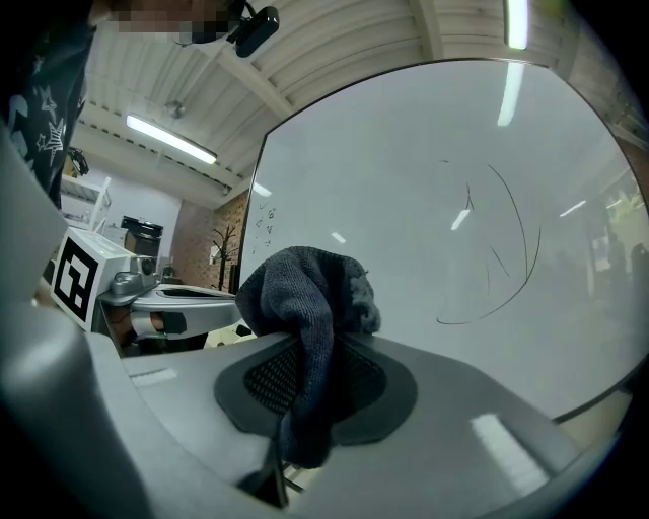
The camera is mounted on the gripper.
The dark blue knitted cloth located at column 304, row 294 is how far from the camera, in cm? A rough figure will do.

Approximately 9 cm.

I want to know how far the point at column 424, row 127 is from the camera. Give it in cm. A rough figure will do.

Approximately 23 cm.

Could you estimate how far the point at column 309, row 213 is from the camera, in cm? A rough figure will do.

Approximately 33 cm.

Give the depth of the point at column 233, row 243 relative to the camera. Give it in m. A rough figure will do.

Approximately 1.87 m.

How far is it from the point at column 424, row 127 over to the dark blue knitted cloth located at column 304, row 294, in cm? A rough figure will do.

Approximately 39 cm.

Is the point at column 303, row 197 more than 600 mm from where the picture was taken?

No.

